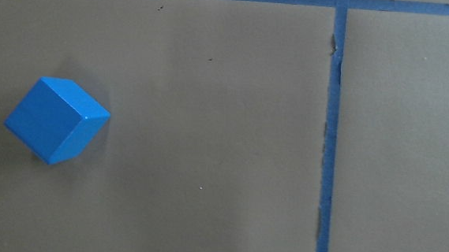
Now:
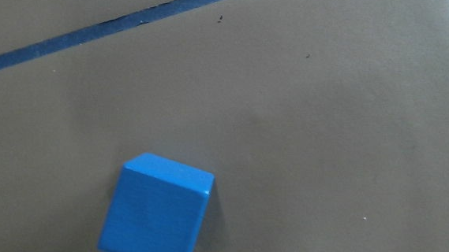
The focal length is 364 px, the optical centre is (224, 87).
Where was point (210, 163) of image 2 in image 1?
[112, 105]
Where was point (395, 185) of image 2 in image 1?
[232, 175]
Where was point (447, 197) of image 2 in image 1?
[264, 198]
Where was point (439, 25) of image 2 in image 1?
[313, 76]
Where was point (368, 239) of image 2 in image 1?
[197, 204]
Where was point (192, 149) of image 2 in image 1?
[104, 91]
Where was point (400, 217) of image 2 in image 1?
[226, 198]
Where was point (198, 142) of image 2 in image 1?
[110, 88]
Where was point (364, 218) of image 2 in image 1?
[201, 188]
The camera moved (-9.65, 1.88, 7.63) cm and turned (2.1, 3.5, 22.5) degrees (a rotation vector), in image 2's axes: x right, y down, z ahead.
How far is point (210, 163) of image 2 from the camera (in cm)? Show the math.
In image 1: (112, 105)
Lens distortion: small
Corrected for the turn = (112, 105) rotated by (-2.1, -3.5, -22.5) degrees = (106, 166)
Shift in x = 106 − 210 = -104 px
Pixels from centre = 106 − 224 = -118 px
Depth = (focal length × move right − pixels from centre × move ahead) ÷ shift = (364 × (-9.65) − (-118) × 7.63) ÷ (-104) = (-3512.6 − (-900.34)) ÷ (-104) = -2612.26 ÷ (-104) = 25.1 cm
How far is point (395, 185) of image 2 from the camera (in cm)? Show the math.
In image 1: (232, 175)
Lens distortion: small
Corrected for the turn = (232, 175) rotated by (-2.1, -3.5, -22.5) degrees = (246, 183)
Shift in x = 246 − 395 = -149 px
Pixels from centre = 246 − 224 = 22 px
Depth = (focal length × move right − pixels from centre × move ahead) ÷ shift = (364 × (-9.65) − 22 × 7.63) ÷ (-149) = (-3512.6 − 167.86) ÷ (-149) = -3680.46 ÷ (-149) = 24.7 cm
